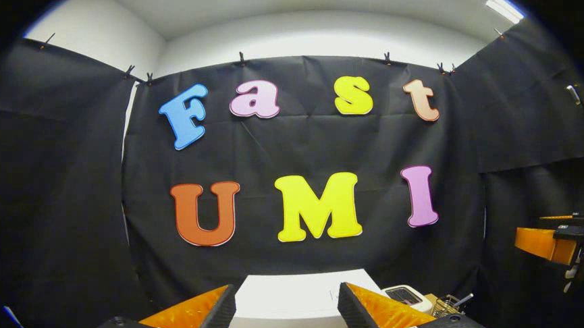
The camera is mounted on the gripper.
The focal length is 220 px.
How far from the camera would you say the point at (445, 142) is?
84.6cm
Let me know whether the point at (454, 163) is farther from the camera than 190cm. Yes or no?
no
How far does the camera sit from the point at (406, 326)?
6.1cm
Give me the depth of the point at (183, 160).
82.0cm
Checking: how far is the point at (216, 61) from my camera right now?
102.5cm
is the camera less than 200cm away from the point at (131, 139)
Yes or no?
yes
